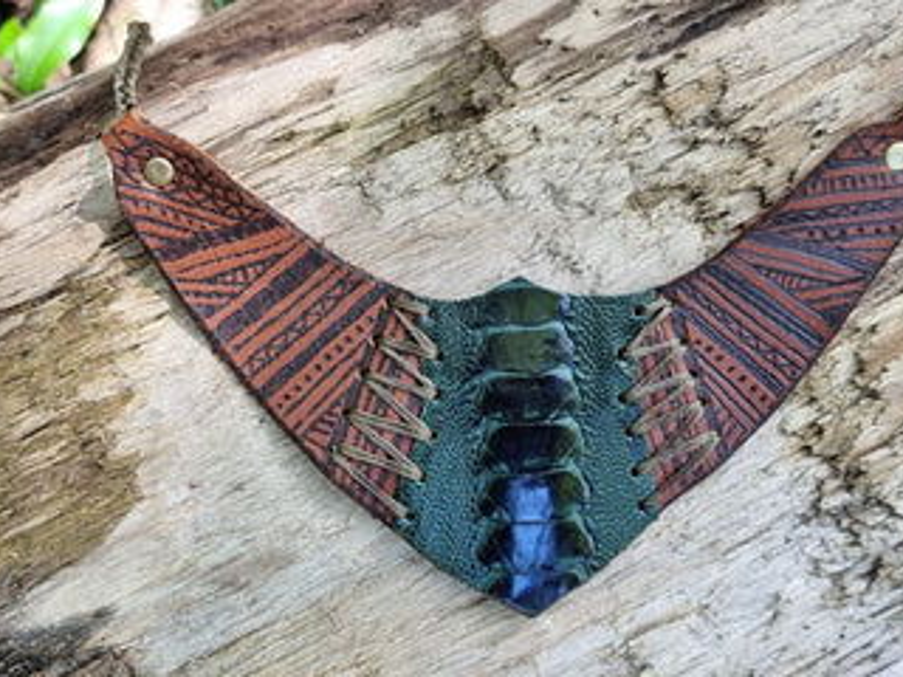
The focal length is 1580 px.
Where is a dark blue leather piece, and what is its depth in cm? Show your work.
Location: (529, 441)
Edges: (514, 607), (540, 289)
Apparent size = √((540 − 514)² + (607 − 289)²) = 319 px
Actual size ≈ 7.8 cm
Depth = focal length × actual size / apparent size = 1580 × 7.8 / 319 = 38.6 cm
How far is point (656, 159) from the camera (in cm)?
40.2
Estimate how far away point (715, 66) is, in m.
0.403
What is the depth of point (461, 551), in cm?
38.1
